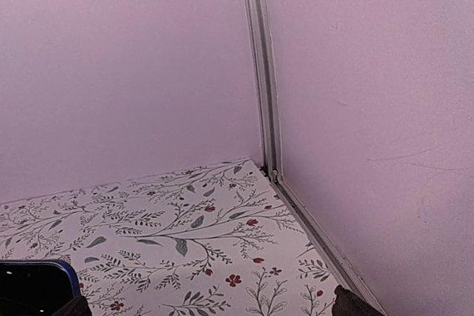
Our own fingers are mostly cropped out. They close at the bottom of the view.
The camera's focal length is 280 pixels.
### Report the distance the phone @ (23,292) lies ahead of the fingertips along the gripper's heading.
~1.9 cm

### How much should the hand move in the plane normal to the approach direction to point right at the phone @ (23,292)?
10.2 cm to the left and 2.6 cm down

